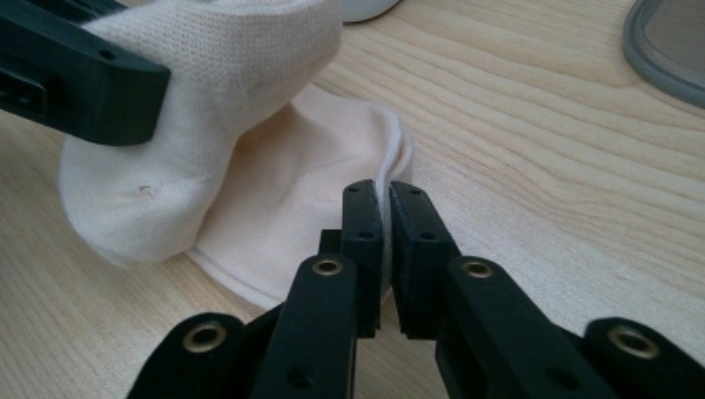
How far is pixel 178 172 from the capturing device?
0.097m

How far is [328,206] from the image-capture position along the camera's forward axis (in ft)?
0.348

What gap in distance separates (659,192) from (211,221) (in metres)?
0.145

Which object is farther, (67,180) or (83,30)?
(67,180)

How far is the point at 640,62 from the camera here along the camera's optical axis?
0.470 ft

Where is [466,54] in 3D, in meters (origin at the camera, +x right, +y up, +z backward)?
(0.052, 0.066, -0.164)

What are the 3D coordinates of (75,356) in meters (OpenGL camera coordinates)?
(-0.087, -0.050, -0.113)

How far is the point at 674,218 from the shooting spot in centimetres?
11.4

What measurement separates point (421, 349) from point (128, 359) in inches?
3.52

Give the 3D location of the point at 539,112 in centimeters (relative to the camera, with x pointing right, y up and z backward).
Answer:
(7.4, 3.4, -14.2)

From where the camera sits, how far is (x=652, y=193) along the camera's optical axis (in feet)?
0.390

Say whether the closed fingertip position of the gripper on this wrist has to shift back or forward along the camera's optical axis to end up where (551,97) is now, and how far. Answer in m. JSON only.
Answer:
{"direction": "forward", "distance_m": 0.033}

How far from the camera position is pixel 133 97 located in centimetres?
7.9

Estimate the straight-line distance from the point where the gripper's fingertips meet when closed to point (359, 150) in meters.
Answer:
0.023

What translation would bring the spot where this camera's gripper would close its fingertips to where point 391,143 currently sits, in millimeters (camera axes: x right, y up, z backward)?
(4, 24, -2)

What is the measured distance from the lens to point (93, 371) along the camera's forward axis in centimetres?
11.0

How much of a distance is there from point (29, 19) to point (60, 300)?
97 millimetres

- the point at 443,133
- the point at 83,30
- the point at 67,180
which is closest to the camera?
the point at 83,30

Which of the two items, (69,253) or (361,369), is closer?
(361,369)

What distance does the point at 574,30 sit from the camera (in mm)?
163

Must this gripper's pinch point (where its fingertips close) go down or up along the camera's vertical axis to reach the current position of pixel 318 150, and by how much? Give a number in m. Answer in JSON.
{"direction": "up", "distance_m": 0.022}

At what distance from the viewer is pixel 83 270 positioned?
0.129 meters

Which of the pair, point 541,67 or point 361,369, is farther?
point 541,67

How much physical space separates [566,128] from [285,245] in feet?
0.369

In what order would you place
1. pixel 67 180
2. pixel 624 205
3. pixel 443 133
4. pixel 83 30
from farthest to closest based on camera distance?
pixel 443 133 → pixel 624 205 → pixel 67 180 → pixel 83 30

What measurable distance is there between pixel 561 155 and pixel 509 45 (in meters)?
0.063
